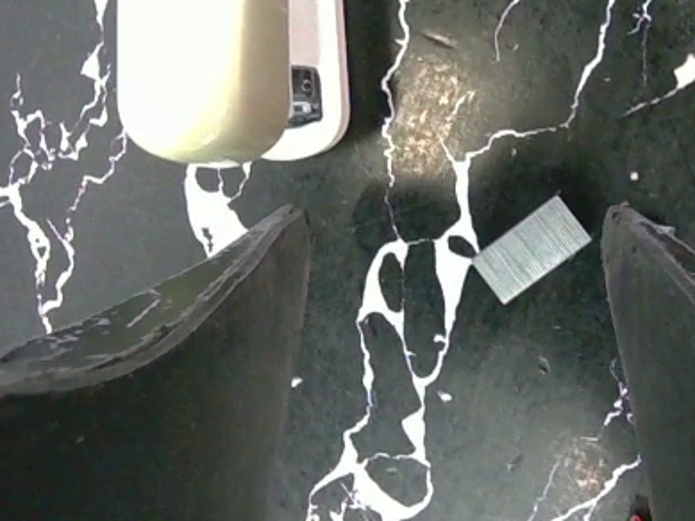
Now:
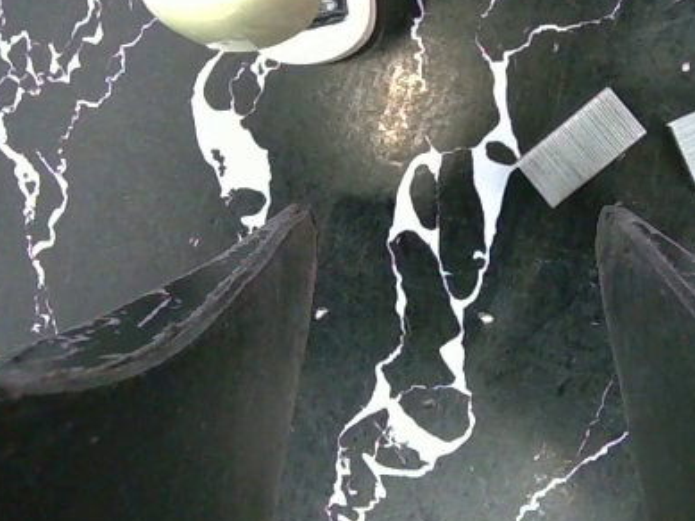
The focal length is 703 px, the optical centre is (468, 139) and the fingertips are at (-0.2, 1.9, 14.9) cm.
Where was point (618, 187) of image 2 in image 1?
[569, 283]
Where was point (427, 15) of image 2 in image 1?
[397, 115]
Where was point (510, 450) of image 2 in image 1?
[464, 519]
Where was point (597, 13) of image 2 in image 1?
[553, 121]
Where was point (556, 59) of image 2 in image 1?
[514, 163]
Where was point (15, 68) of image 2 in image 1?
[30, 144]
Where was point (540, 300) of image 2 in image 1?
[494, 383]
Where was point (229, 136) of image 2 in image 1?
[217, 216]
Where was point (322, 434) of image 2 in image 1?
[294, 491]
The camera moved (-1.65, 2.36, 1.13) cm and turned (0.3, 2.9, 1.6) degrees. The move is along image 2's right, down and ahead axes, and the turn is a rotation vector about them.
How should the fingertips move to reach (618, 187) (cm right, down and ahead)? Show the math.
Same point in image 1: (569, 283)
Lens distortion: small
Corrected for the turn = (569, 283) rotated by (-0.3, -2.9, -1.6) degrees = (537, 284)
Disparity in y = 284 - 187 = 97 px
Pixels from centre = 284 - 139 = 145 px
Depth = (focal length * move down - pixels from centre * move ahead) / disparity = (703 * 2.36 - 145 * 1.13) / 97 = (1659.08 - 163.85) / 97 = 1495.23 / 97 = 15.4 cm
Right of the camera = (x - centre x) * depth / focal length = (618 - 468) * 15.4 / 703 = 3.3 cm
Down from the camera = (y - centre y) * depth / focal length = (187 - 139) * 15.4 / 703 = 1.1 cm
From the fingertips = (right, down, depth) - fingertips = (3.3, 1.1, 15.4) - (-0.2, 1.9, 14.9) = (3.5, -0.8, 0.5) cm
Between the fingers? maybe
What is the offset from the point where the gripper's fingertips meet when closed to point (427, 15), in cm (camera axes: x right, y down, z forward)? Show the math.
Same point in image 1: (397, 115)
Lens distortion: small
Corrected for the turn = (397, 115) rotated by (-0.3, -2.9, -1.6) degrees = (360, 121)
Disparity in y = 121 - 15 = 106 px
Pixels from centre = 121 - 139 = -18 px
Depth = (focal length * move down - pixels from centre * move ahead) / disparity = (703 * 2.36 - (-18) * 1.13) / 106 = (1659.08 - (-20.34)) / 106 = 1679.42 / 106 = 15.8 cm
Right of the camera = (x - centre x) * depth / focal length = (427 - 468) * 15.8 / 703 = -0.9 cm
Down from the camera = (y - centre y) * depth / focal length = (15 - 139) * 15.8 / 703 = -2.8 cm
From the fingertips = (right, down, depth) - fingertips = (-0.9, -2.8, 15.8) - (-0.2, 1.9, 14.9) = (-0.7, -4.7, 0.9) cm
Between the fingers? no
